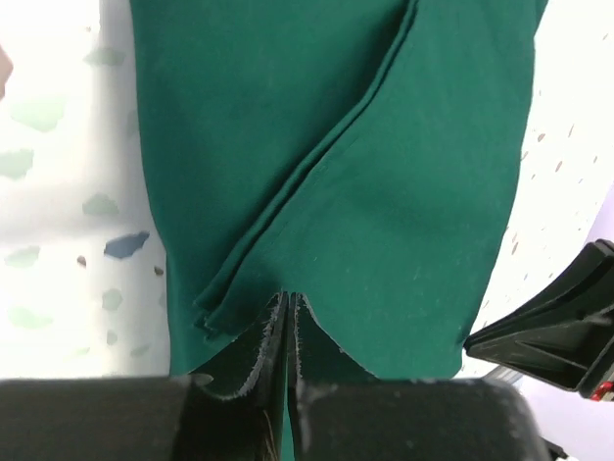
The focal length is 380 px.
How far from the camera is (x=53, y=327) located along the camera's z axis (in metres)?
0.167

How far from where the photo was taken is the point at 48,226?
151 millimetres

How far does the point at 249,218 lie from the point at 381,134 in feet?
0.294

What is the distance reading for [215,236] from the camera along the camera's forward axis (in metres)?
0.152

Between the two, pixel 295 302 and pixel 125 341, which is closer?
pixel 295 302

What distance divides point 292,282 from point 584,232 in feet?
2.266

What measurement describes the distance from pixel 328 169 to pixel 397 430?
0.161 meters

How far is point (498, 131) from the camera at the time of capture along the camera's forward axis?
283 millimetres

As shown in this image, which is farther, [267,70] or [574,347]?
[574,347]

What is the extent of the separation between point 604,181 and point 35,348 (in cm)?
76.5

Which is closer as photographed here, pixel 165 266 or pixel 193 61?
pixel 193 61

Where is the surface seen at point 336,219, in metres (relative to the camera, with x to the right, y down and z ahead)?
(0.016, -0.006, 0.202)

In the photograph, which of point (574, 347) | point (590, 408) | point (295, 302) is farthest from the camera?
point (590, 408)

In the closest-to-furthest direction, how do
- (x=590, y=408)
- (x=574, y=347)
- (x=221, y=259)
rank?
1. (x=221, y=259)
2. (x=574, y=347)
3. (x=590, y=408)

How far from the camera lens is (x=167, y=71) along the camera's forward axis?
0.133 m

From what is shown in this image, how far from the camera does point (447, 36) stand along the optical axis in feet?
0.721

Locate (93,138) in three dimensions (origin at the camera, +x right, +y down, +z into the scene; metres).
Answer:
(-0.083, -0.036, 0.148)

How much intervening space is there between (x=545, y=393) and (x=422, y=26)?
0.891 meters

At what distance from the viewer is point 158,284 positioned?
19.1cm

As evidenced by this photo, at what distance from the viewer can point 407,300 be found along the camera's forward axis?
259 millimetres

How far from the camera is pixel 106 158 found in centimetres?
15.4

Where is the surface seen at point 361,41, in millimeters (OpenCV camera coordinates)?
(26, -90, 181)

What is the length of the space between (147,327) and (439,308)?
199 millimetres
